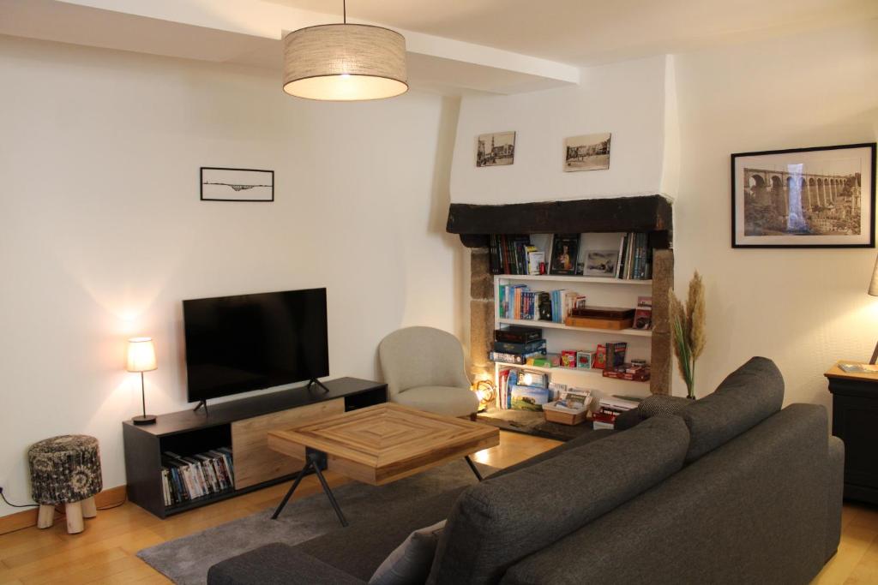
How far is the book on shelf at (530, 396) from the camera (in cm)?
560.2
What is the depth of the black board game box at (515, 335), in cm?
557.4
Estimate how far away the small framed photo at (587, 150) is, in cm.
484.8
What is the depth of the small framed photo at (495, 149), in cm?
528.9
